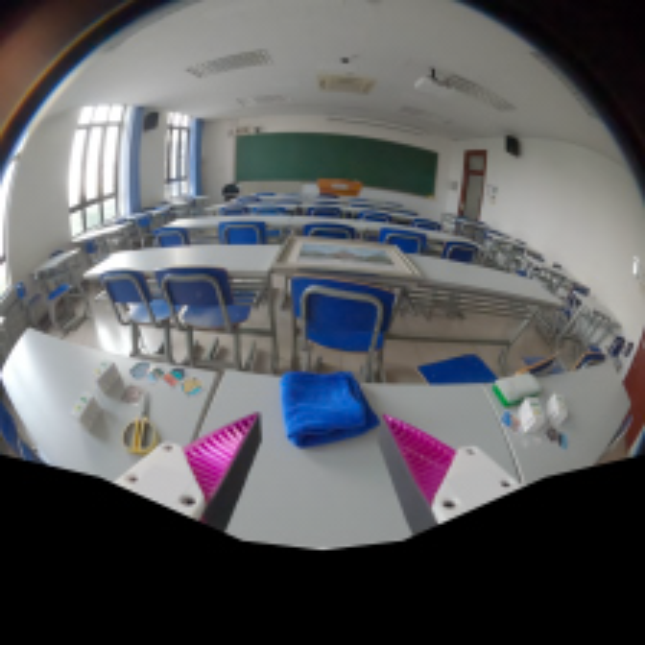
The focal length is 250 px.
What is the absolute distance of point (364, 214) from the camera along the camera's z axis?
2544 mm

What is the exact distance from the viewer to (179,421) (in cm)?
38.3

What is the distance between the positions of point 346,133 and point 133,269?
21.319ft

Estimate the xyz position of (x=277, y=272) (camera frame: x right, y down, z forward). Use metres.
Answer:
(-0.184, -0.203, 1.011)

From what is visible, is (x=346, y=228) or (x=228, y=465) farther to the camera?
(x=346, y=228)

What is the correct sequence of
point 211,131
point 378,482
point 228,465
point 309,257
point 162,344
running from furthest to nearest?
point 211,131 > point 162,344 > point 309,257 > point 378,482 > point 228,465

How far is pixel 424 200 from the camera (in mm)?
6207

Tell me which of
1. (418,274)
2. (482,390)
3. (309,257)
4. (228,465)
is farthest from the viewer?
(309,257)

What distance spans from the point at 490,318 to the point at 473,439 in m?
2.659

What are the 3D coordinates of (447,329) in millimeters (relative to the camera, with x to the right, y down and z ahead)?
(1172, 75, 2165)

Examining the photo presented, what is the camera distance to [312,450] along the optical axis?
374 mm

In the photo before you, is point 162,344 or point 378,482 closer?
point 378,482

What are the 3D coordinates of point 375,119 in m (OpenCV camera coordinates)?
(1.401, -5.354, 4.920)

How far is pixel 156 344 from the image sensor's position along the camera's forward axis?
1724mm

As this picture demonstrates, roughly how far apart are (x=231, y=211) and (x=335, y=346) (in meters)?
2.191

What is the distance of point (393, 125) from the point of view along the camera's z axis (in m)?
5.056

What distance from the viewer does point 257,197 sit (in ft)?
11.936

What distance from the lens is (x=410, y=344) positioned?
6.486 feet

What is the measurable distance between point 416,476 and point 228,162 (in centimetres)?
745.3

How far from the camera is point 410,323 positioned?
219.1cm

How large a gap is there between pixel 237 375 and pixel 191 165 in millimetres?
7103

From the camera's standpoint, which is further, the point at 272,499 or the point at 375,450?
the point at 375,450

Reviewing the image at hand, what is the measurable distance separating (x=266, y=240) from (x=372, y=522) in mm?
1959
